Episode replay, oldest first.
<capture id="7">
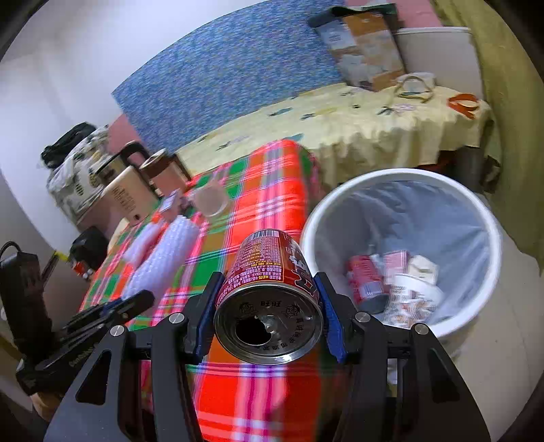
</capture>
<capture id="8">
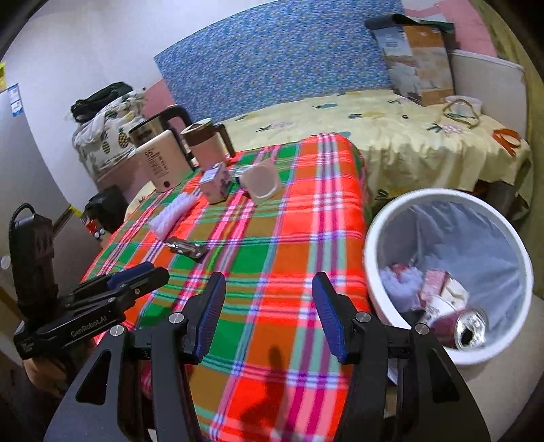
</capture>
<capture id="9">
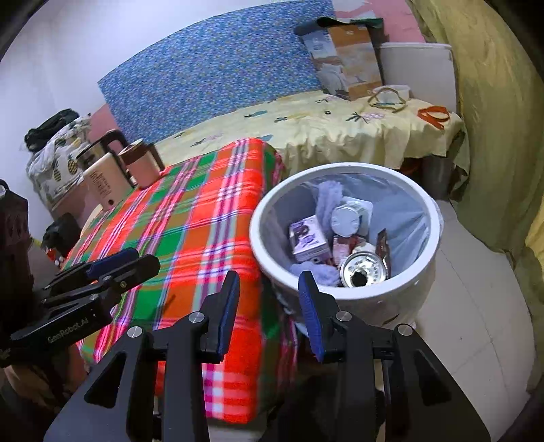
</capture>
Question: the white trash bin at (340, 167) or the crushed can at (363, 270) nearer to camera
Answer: The crushed can

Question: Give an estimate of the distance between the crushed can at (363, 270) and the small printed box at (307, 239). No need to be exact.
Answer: 12 cm

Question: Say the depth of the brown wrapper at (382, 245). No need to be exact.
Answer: 27 cm

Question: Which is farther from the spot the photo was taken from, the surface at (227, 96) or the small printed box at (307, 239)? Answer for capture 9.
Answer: The surface at (227, 96)

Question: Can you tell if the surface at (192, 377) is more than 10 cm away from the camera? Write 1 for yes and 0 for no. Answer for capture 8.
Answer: 1

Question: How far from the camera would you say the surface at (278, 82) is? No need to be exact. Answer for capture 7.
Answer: 122 cm

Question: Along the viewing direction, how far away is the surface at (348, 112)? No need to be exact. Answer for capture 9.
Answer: 77 cm

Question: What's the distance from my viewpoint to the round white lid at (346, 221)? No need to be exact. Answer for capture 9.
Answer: 30 cm

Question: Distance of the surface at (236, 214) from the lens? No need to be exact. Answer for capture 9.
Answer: 30 cm

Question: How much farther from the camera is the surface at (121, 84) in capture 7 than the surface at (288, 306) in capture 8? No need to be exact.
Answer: 88 cm

